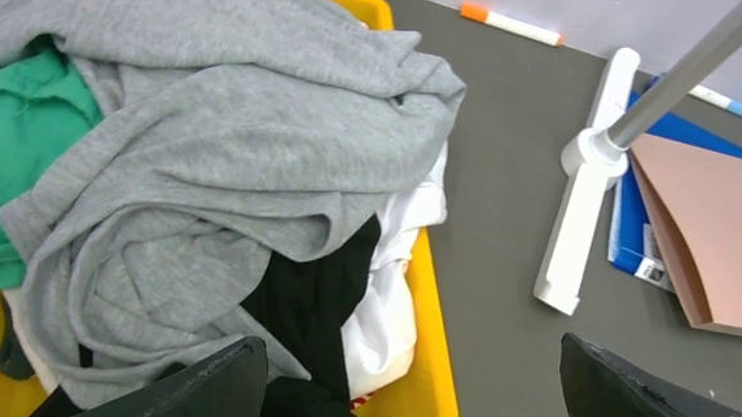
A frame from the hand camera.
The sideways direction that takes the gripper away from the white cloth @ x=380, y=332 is right.
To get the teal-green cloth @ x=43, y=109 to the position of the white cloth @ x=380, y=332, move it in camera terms 14.5 cm right, 10.6 cm down and 7.3 cm forward.
